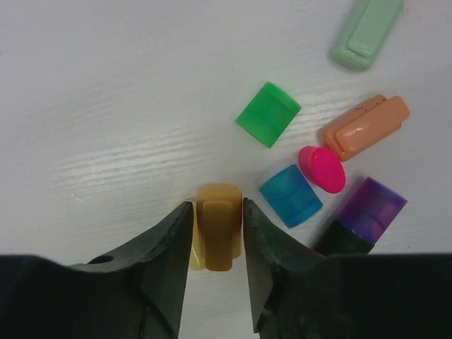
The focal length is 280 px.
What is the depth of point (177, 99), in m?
0.17
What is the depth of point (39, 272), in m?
0.04
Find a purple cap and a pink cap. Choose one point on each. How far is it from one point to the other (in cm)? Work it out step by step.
Purple cap: at (376, 205), depth: about 15.7 cm
Pink cap: at (320, 166), depth: about 14.4 cm
Offset in the image plane: about 4.2 cm
Depth offset = 15.7 - 14.4 = 1.3 cm
Straight-line distance = sqrt(offset in the image plane^2 + depth offset^2) = sqrt(4.2^2 + 1.3^2) = 4.4 cm
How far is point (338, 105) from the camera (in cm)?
16.8
